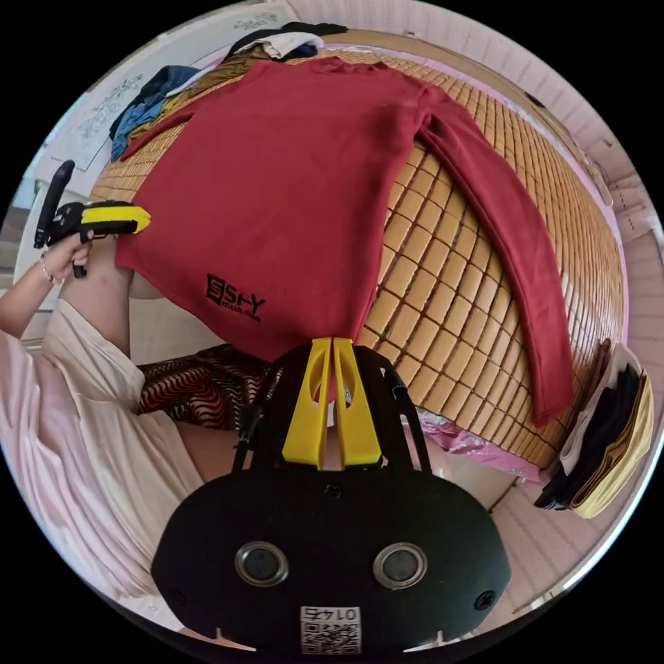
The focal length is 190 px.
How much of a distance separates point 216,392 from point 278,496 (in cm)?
36.3

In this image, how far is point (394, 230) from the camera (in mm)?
170

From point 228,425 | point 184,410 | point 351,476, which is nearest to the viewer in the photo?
point 351,476

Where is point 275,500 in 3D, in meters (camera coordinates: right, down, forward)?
(-0.016, 0.044, 0.041)

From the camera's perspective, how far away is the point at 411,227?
0.169m

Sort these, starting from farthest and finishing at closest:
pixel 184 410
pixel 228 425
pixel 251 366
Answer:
1. pixel 251 366
2. pixel 228 425
3. pixel 184 410

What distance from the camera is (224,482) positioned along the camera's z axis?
4.3 centimetres

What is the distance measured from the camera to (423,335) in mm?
175

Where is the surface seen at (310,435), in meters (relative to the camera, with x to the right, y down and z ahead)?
(-0.008, 0.035, 0.064)

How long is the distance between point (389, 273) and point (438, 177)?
0.482ft

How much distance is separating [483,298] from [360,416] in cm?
19.3

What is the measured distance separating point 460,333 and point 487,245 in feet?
0.366

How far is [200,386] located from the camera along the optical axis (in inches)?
12.75

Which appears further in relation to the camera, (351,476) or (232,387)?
(232,387)

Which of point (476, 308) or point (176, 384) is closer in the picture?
point (476, 308)

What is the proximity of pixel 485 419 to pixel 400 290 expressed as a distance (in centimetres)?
18.2

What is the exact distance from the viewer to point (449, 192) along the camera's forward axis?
0.533 ft

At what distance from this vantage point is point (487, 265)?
16.6 centimetres

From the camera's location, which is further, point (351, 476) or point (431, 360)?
point (431, 360)

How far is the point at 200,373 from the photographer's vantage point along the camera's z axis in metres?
0.367

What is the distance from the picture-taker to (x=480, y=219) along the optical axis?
161 millimetres

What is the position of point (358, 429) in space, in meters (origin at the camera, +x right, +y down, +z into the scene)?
(0.009, 0.033, 0.067)

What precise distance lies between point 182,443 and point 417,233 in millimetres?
354
